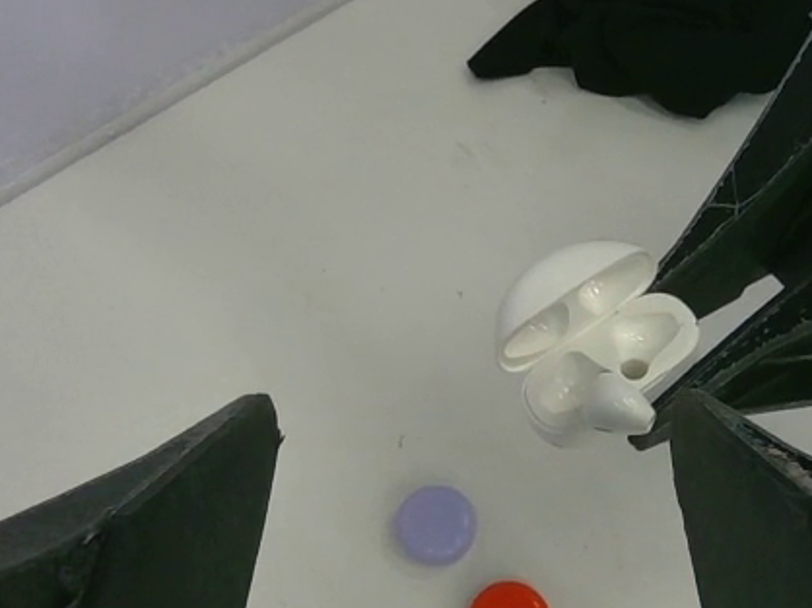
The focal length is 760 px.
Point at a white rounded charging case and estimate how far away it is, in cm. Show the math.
Position in the image: (597, 344)
Edge pixels: (550, 255), (646, 431)
Size in pixels = sqrt((646 - 550)^2 + (431 - 255)^2) = 200 px
Actual size ≈ 4.9 cm
Depth = focal length * actual size / size in pixels = 760 * 4.9 / 200 = 18.6 cm
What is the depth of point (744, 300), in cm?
56.8
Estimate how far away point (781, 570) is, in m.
0.095
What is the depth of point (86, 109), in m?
0.633
